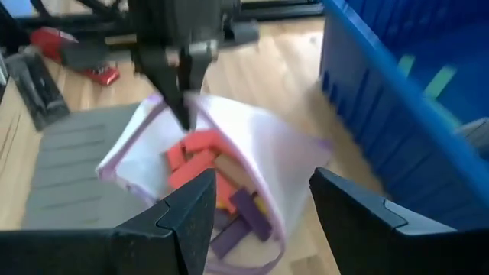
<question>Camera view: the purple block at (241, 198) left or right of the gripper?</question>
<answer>left</answer>
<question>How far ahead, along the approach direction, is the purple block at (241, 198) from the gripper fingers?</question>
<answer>about 18.0 centimetres</answer>
